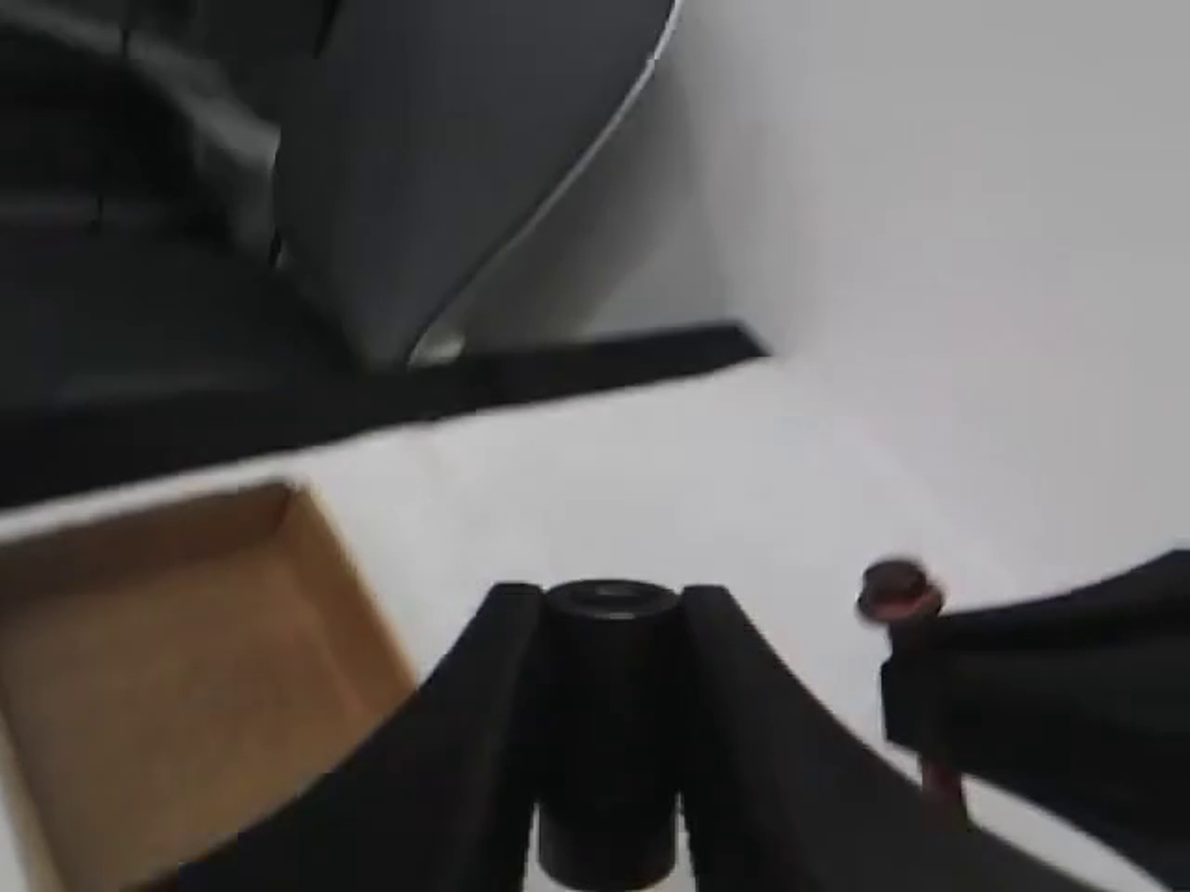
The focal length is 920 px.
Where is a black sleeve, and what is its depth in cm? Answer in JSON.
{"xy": [607, 651], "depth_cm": 10.4}
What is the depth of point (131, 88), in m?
1.90
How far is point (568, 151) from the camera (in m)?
0.75
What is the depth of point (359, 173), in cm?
95.4
